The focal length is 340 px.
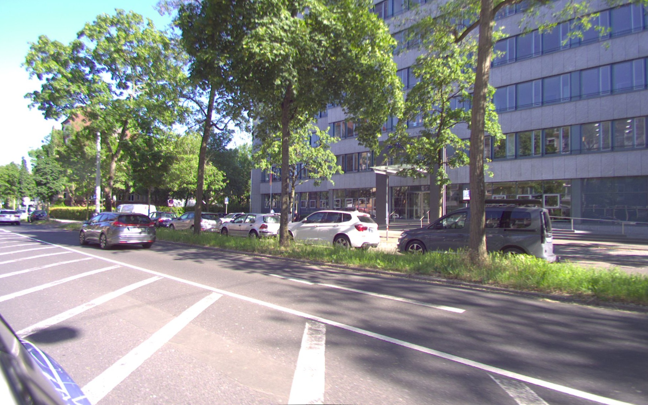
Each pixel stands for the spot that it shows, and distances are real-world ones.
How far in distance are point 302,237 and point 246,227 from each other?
11.9ft

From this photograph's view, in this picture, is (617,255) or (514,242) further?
(617,255)

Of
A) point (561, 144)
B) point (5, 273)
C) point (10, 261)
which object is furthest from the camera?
point (561, 144)

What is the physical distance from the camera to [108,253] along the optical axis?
39.1 feet

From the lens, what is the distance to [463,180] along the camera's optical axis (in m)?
28.8

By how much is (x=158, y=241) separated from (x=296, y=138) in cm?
1668

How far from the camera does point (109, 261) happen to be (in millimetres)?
9713

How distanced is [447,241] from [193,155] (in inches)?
1374

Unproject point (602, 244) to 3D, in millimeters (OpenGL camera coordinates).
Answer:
(15212, -2251, -18051)

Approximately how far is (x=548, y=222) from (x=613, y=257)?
8679 millimetres

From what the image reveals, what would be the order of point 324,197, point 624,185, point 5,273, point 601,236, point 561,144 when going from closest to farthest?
point 5,273 → point 601,236 → point 624,185 → point 561,144 → point 324,197

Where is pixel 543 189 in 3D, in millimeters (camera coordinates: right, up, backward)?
(16765, 844, -25145)

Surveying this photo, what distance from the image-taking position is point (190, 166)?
38.3 meters

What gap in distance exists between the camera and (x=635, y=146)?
71.9 feet

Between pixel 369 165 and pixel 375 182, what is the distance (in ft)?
8.08

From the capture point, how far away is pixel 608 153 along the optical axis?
2258 centimetres

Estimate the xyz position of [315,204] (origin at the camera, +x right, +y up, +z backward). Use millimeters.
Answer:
(-409, -381, -43288)

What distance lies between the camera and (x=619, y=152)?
2224 centimetres

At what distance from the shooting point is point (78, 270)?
8.11 meters

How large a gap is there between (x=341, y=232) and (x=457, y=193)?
27.9 m

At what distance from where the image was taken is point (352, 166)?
120ft

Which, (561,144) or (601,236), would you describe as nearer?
(601,236)

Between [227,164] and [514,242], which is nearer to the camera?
[514,242]
